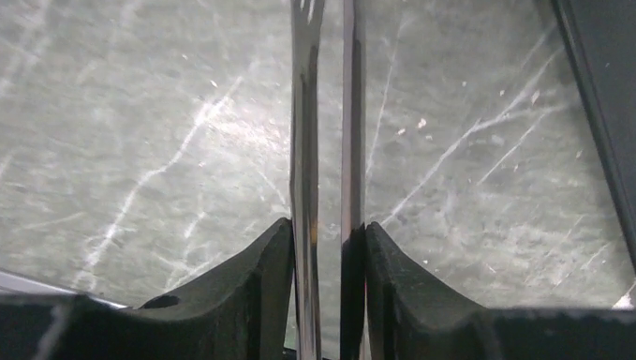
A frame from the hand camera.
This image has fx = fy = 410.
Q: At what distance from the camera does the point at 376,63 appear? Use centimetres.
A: 22.9 cm
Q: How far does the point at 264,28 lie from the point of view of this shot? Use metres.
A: 0.228 m
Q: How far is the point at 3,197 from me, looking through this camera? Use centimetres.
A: 29.5 cm
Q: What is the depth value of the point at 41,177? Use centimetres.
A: 28.5 cm
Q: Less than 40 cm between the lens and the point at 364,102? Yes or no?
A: yes
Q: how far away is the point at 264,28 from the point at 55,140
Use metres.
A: 0.158 m
